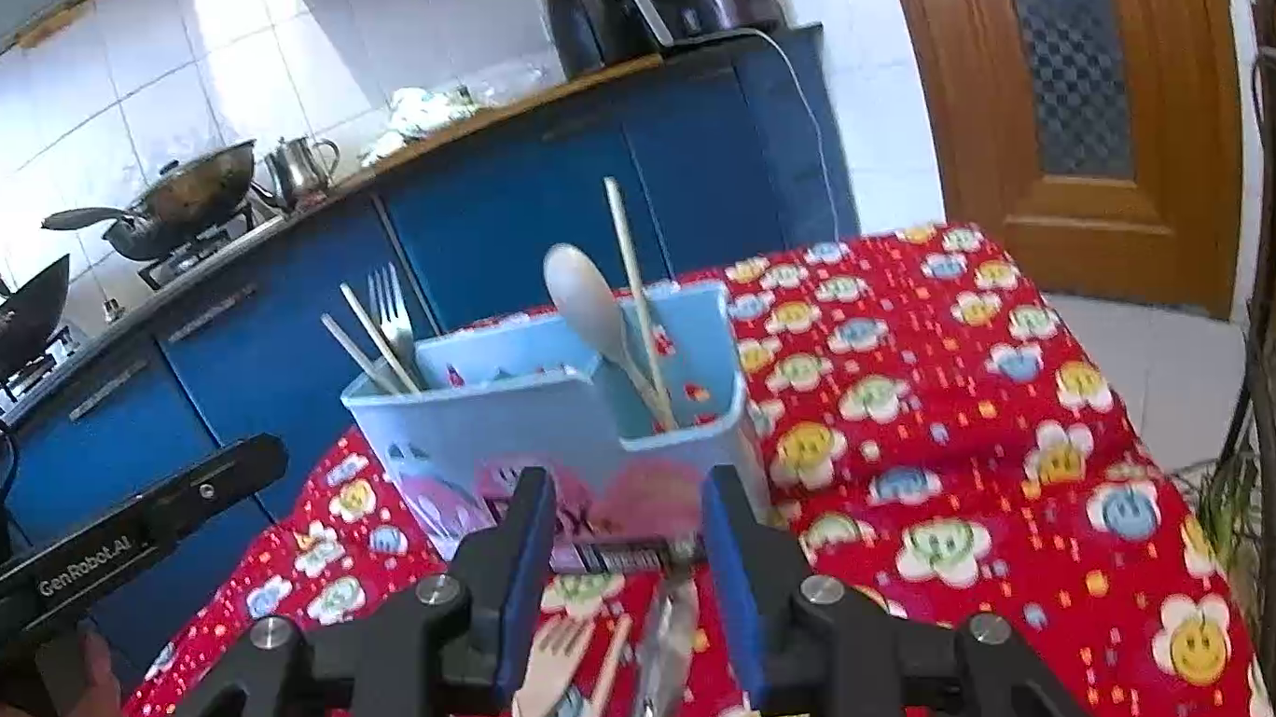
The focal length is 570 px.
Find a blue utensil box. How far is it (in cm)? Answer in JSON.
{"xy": [517, 395], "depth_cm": 22.1}
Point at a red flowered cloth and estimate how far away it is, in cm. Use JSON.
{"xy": [951, 462], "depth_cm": 24.7}
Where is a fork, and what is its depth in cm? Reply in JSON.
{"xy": [563, 639], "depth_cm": 22.1}
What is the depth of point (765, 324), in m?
0.409
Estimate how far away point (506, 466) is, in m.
0.242
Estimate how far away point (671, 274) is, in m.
1.142
